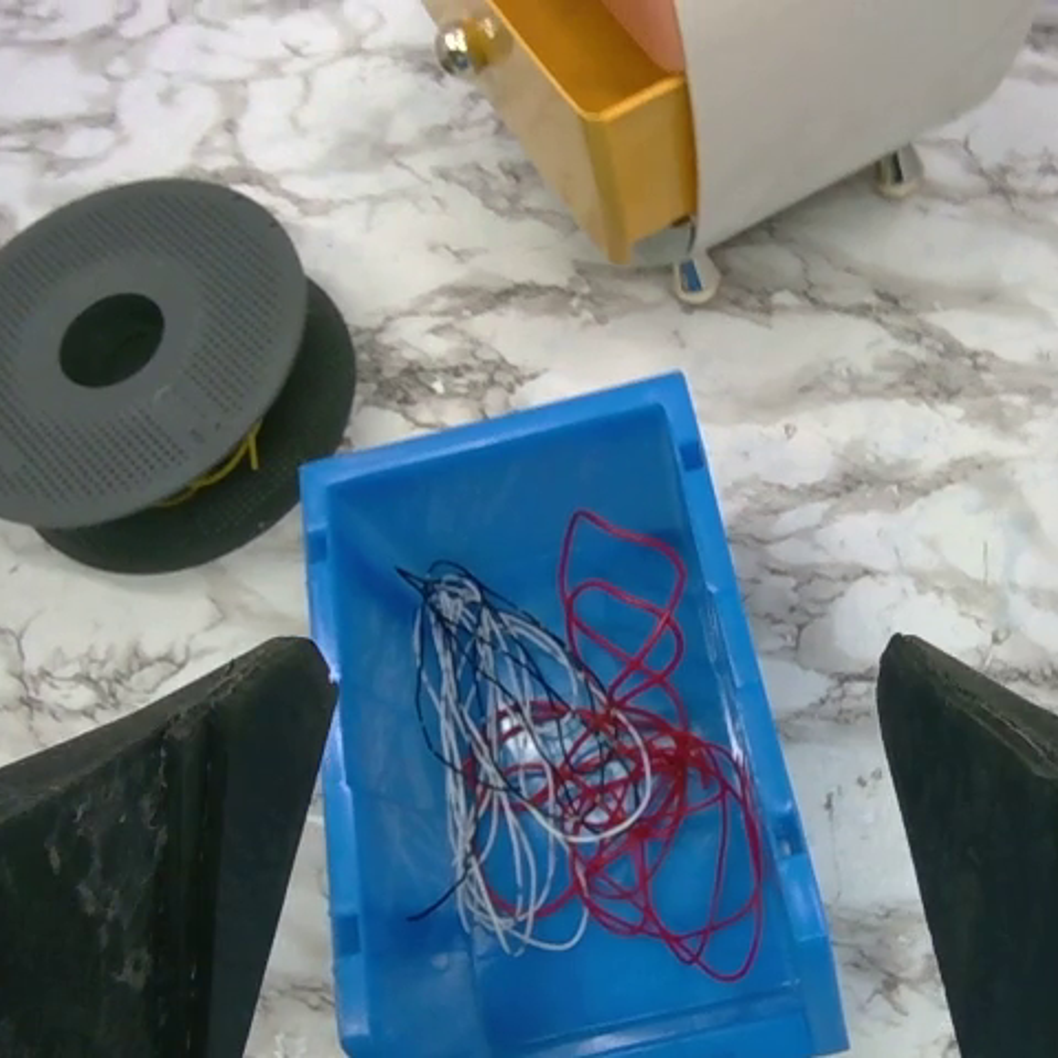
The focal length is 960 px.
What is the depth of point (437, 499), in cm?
38.2
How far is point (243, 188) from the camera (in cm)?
58.3
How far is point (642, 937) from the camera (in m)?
0.39
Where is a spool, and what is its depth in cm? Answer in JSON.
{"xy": [135, 386], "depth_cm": 45.1}
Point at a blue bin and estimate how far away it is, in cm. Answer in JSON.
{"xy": [466, 494], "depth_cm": 38.5}
